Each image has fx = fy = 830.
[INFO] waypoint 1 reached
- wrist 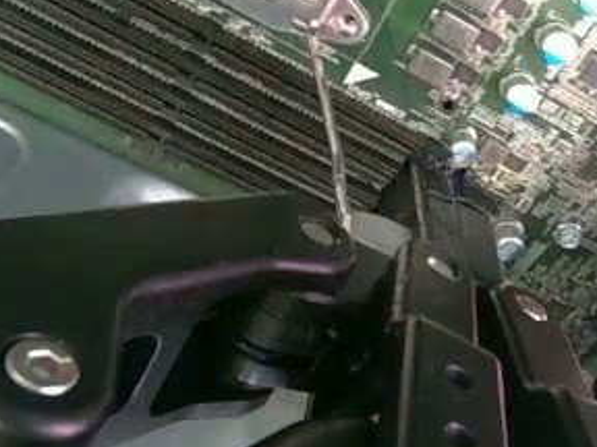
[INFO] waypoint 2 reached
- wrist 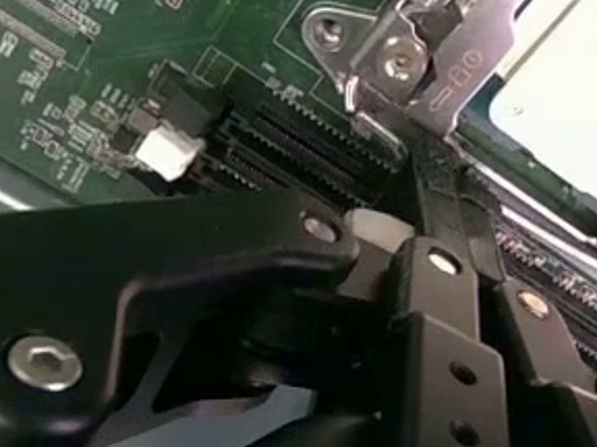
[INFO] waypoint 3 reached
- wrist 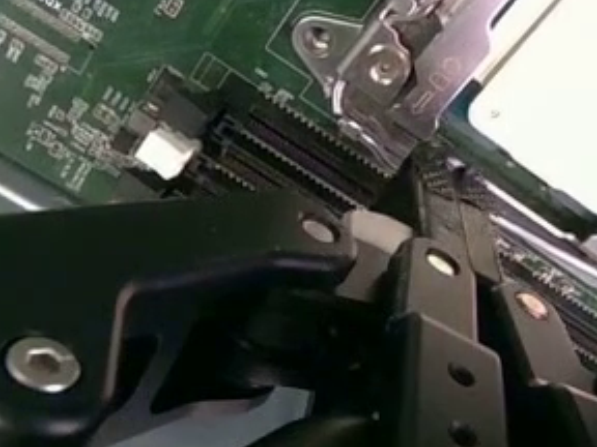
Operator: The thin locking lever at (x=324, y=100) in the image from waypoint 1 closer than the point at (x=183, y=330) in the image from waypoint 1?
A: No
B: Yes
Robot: A: No
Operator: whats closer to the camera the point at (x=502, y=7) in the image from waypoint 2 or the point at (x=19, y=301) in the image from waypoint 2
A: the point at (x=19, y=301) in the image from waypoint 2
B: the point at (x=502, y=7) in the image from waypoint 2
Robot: A: the point at (x=19, y=301) in the image from waypoint 2
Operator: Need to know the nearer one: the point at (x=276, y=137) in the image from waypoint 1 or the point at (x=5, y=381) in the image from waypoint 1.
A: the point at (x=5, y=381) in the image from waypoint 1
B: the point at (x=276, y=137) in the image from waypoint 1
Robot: A: the point at (x=5, y=381) in the image from waypoint 1
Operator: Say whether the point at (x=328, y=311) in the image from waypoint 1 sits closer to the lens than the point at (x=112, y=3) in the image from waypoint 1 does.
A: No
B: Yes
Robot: B: Yes
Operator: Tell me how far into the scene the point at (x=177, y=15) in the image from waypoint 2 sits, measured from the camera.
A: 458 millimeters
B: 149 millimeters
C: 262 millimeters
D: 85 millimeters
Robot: B: 149 millimeters
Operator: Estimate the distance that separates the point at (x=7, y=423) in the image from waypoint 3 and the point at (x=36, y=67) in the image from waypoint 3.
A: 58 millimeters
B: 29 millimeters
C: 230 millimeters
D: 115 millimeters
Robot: D: 115 millimeters
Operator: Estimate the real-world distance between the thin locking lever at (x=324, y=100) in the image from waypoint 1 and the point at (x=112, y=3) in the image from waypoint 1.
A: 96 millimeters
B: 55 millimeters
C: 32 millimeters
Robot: B: 55 millimeters
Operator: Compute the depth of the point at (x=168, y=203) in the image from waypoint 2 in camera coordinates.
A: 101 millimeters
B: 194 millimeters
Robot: A: 101 millimeters
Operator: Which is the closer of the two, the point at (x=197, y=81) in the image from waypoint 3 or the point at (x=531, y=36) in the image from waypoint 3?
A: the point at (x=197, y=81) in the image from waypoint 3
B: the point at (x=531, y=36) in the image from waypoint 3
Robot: B: the point at (x=531, y=36) in the image from waypoint 3
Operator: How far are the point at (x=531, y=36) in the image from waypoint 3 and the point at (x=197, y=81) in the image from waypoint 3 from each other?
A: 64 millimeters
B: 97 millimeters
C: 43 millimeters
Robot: A: 64 millimeters
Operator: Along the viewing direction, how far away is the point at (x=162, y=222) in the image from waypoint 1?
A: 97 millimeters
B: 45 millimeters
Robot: A: 97 millimeters
